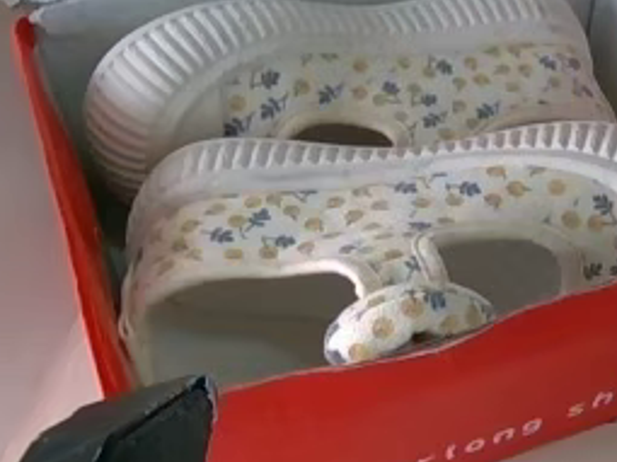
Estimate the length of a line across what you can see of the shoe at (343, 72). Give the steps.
Physical size ≈ 14.8 cm
Endpoints: (87, 113), (584, 34)
Apparent size = √((584 - 87)² + (113 - 34)²) = 503 px
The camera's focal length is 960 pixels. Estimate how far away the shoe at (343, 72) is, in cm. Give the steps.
Distance = focal length · physical size / apparent size = 960 · 14.8 / 503 = 28.2 cm
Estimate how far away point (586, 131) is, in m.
0.234
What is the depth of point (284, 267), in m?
0.211
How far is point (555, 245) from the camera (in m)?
0.225
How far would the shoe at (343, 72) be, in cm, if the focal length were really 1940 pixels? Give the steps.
Distance = focal length · physical size / apparent size = 1940 · 14.8 / 503 = 57.1 cm
